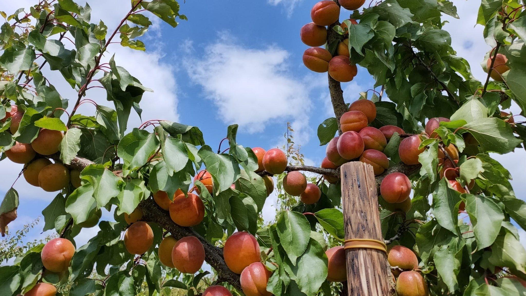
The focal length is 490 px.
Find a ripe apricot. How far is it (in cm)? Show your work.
Location: (241, 251)
Edge pixels: (232, 270), (249, 233)
Apparent size = √((249 - 232)² + (270 - 233)²) = 41 px
True size ≈ 5.2 cm
Distance from the camera = focal length · true size / apparent size = 490 · 5.2 / 41 = 62.1 cm
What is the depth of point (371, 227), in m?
0.626
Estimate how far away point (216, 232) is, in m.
0.744
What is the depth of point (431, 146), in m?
0.607
